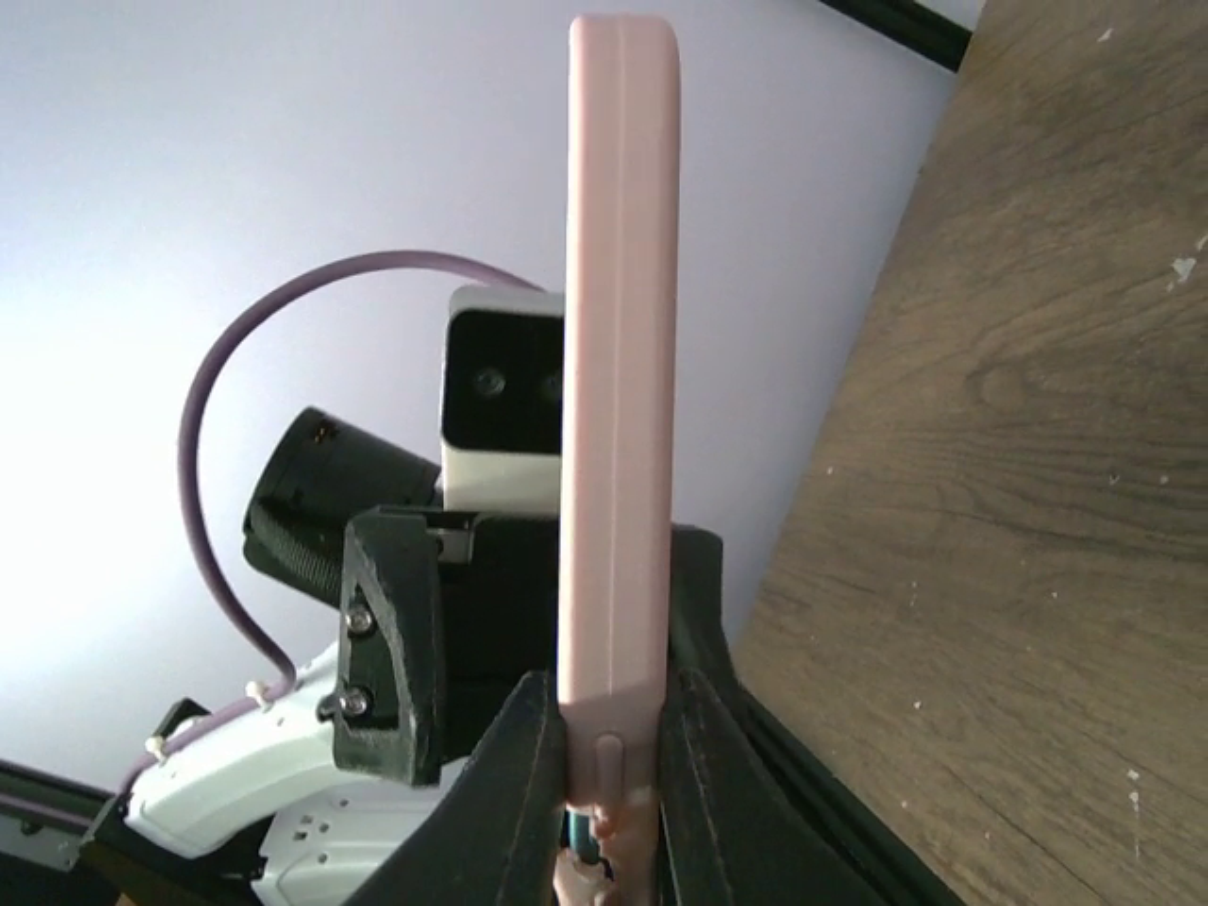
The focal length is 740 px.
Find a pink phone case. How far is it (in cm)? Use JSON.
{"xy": [623, 218], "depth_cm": 7.5}
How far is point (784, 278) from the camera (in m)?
0.76
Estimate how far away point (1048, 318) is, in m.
0.45
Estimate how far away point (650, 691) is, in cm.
7.7
